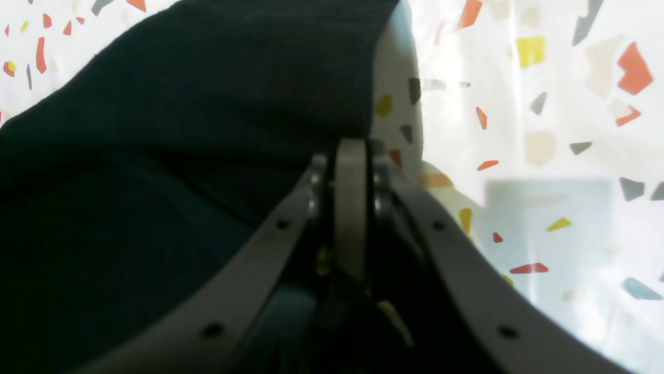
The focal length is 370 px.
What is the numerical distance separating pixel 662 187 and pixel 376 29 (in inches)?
4.44

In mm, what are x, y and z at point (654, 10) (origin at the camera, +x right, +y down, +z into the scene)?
(103, -56, 111)

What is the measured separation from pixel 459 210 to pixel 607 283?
2.31 inches

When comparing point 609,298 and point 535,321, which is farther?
point 609,298

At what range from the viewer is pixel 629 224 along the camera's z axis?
0.121 metres

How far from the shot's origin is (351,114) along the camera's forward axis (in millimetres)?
133

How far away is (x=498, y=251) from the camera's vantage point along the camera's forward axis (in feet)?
0.461

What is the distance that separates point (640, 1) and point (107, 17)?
246 mm

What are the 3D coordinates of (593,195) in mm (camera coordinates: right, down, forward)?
(93, 3, 124)

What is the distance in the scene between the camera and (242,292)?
0.067 metres

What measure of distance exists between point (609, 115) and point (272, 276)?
0.124 meters

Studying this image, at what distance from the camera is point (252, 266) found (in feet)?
0.243

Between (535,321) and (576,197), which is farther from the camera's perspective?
(576,197)

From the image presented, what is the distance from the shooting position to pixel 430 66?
0.143m

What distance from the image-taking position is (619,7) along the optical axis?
11.5cm

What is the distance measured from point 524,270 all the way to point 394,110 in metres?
0.082

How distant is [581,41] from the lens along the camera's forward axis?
0.395 ft

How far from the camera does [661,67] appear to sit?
4.40 inches

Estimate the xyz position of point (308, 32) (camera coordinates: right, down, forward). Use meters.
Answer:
(-0.008, -0.057, 0.138)

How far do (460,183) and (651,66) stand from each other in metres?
0.072

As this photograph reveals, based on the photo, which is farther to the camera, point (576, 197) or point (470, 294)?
point (576, 197)
